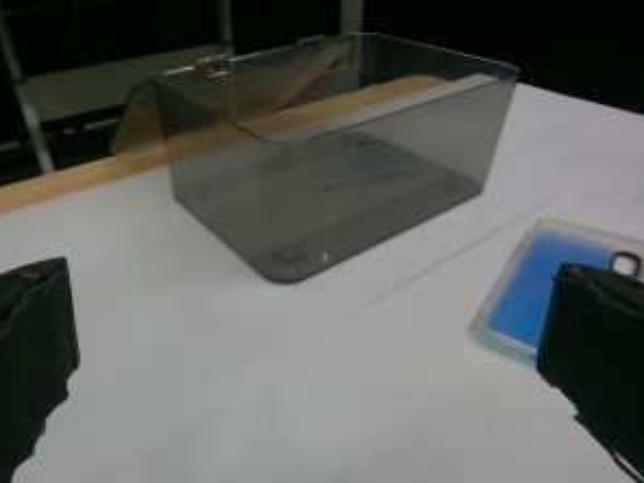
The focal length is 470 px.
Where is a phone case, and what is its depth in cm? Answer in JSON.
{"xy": [560, 242], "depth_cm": 33.6}
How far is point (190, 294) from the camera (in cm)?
30.4
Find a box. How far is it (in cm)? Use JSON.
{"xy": [331, 133], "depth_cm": 25.7}
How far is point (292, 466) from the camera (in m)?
0.21
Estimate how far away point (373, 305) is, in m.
0.29
